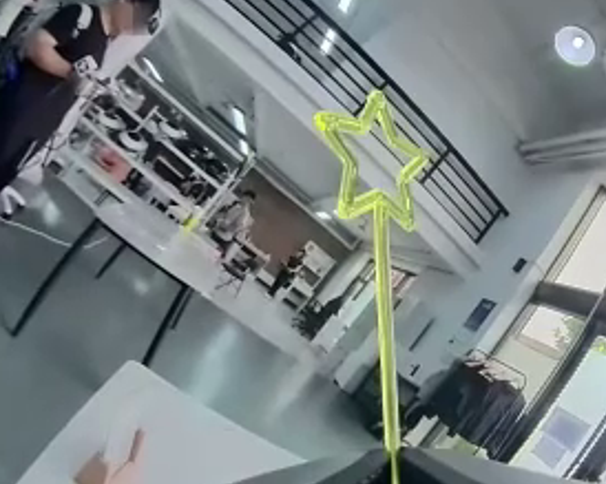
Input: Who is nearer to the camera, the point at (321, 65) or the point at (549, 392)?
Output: point at (549, 392)
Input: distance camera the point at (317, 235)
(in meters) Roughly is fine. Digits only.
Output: 6.5
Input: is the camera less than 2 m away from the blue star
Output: Blue star not found
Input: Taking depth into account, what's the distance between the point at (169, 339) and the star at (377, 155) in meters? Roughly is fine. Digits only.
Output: 3.1
